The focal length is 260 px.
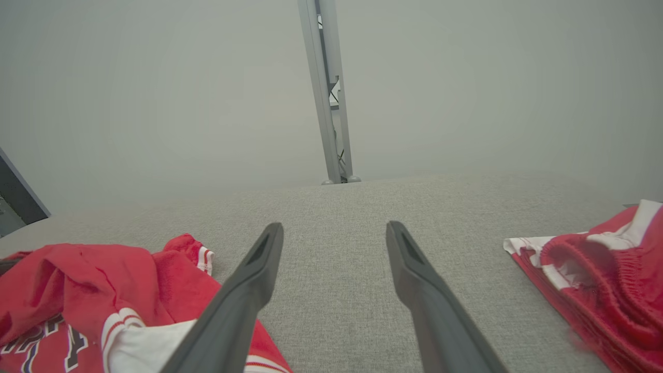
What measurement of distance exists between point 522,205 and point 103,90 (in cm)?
91.9

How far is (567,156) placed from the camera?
63.9 centimetres

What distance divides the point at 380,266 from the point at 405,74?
1.668ft

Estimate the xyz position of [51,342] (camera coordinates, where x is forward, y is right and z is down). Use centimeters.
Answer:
(17.4, -20.4, 11.5)

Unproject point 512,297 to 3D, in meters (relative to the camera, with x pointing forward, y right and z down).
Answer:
(0.191, 0.139, 0.085)

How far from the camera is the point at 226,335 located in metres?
0.061

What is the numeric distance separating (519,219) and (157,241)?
438 millimetres

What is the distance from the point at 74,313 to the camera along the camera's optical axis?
6.39 inches

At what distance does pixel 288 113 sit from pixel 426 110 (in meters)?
0.343

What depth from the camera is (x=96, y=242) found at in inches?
13.96

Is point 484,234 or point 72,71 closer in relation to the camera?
point 484,234

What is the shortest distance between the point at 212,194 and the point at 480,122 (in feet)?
2.506

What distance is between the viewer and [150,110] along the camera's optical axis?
0.660 meters

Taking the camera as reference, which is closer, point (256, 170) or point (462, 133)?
point (462, 133)

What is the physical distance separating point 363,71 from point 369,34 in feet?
0.252

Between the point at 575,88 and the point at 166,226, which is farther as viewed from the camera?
the point at 575,88

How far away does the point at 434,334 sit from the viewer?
62 mm

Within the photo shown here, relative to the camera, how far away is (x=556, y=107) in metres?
0.588

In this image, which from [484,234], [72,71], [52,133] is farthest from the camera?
[52,133]

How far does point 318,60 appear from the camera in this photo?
0.599 metres

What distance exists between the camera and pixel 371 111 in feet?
2.117

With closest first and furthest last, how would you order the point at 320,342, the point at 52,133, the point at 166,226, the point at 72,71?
the point at 320,342 < the point at 166,226 < the point at 72,71 < the point at 52,133

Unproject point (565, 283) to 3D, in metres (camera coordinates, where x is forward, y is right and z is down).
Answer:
(0.176, 0.169, 0.069)
